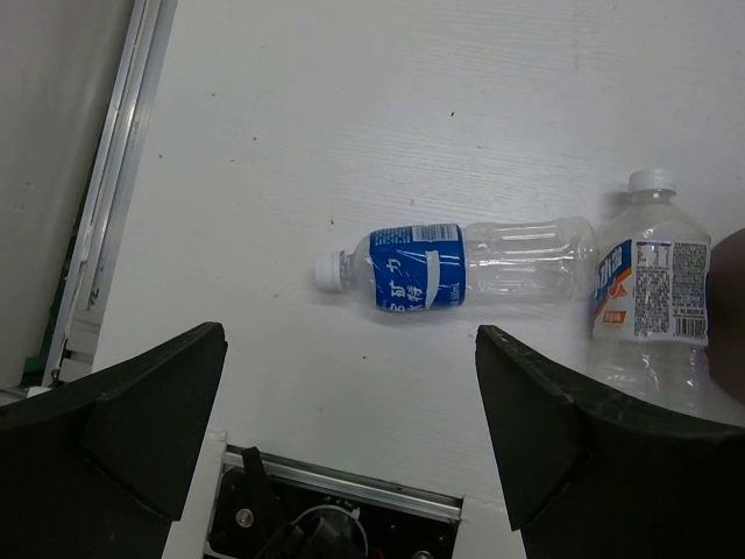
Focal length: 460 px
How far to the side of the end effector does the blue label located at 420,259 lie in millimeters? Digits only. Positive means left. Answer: -45
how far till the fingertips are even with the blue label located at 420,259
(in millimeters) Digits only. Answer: 141
